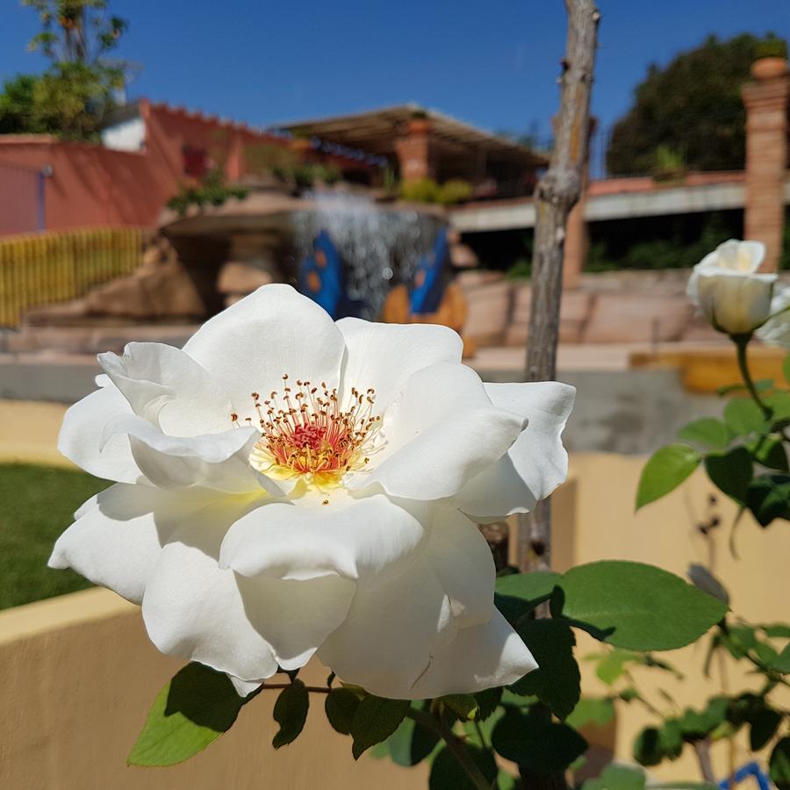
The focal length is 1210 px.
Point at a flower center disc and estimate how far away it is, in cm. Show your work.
Position in the image: (312, 432)
Edge pixels: (234, 423), (377, 427)
Size in the image = sqrt((377 - 234)^2 + (427 - 423)^2) = 143 px
True size: about 3.1 cm
Depth = focal length * true size / size in the image = 1210 * 3.1 / 143 = 26.2 cm
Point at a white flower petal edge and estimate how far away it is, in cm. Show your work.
Position in the image: (306, 524)
Edge pixels: (64, 450), (531, 506)
Size in the image = sqrt((531 - 64)^2 + (506 - 450)^2) = 470 px
True size: about 10.0 cm
Depth = focal length * true size / size in the image = 1210 * 10.0 / 470 = 25.7 cm
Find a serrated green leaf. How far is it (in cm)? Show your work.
Position in the image: (635, 606)
Edge pixels: (555, 592), (718, 620)
Size in the image = sqrt((718 - 555)^2 + (620 - 592)^2) = 165 px
True size: about 3.7 cm
Depth = focal length * true size / size in the image = 1210 * 3.7 / 165 = 27.1 cm
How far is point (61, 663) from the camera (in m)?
0.30
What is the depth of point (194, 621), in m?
0.25
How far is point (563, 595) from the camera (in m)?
0.27
